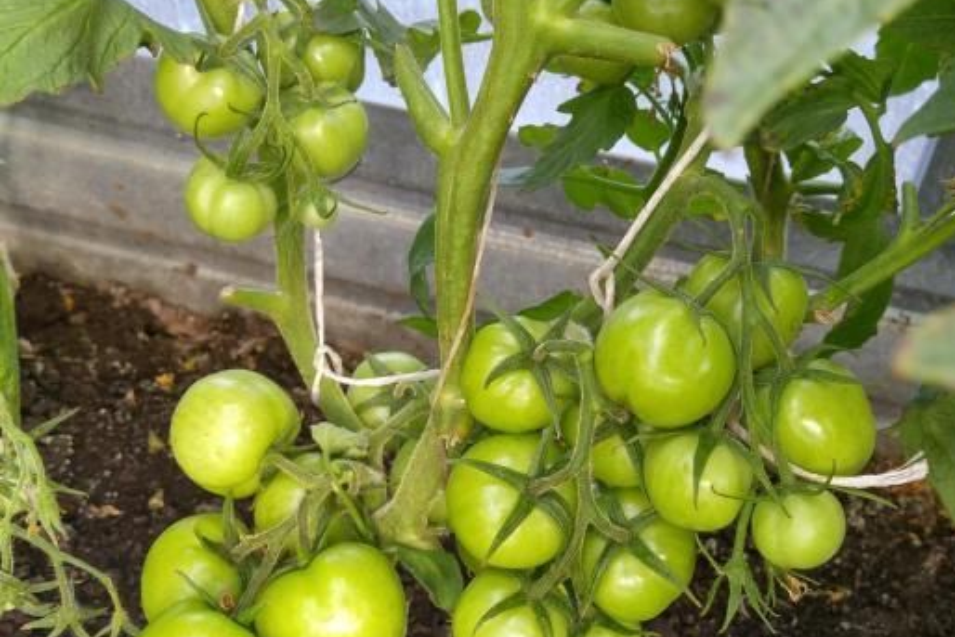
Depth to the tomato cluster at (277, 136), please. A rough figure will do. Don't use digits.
Nine hundred sixty-nine millimetres
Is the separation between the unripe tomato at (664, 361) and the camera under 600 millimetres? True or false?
False
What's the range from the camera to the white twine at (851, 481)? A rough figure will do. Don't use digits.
Nine hundred thirty-six millimetres
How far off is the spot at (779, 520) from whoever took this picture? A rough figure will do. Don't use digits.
Nine hundred thirty millimetres
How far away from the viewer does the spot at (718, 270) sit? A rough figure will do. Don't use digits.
Nine hundred thirty-two millimetres
